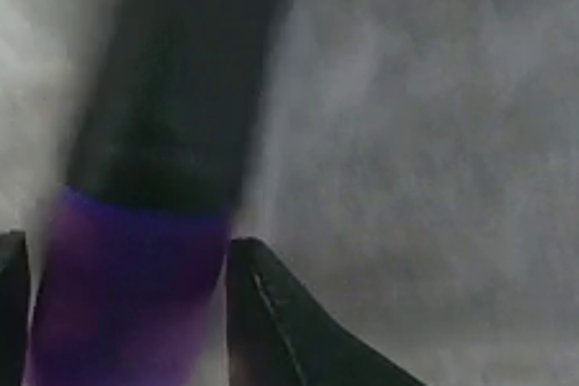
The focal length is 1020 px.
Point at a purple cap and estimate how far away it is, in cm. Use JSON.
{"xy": [129, 276], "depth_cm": 13.8}
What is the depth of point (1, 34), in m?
0.150
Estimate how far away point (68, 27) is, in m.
0.149
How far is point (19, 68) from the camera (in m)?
0.151
